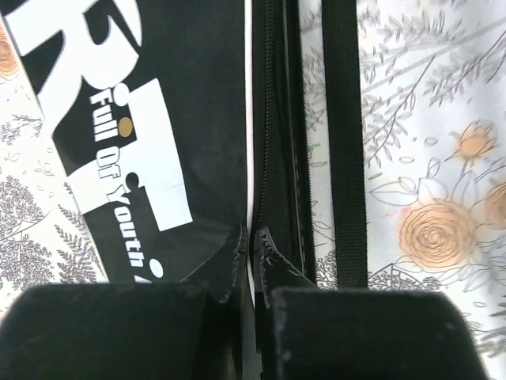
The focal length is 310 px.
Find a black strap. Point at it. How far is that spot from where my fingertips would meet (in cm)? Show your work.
Where the fingertips would meet: at (250, 233), depth ≈ 14.9 cm
Black strap: at (337, 13), depth ≈ 16.7 cm
Forward = object depth - fingertip depth = 16.7 - 14.9 = 1.8 cm
Right of the fingertips ≈ 4.8 cm
Down from the fingertips ≈ -11.7 cm
Straight-line distance = √(forward² + right² + down²) = √(1.8² + 4.8² + (-11.7)²) = 12.8 cm
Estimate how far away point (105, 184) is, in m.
0.205
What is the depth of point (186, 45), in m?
0.172
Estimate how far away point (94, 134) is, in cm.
20.1
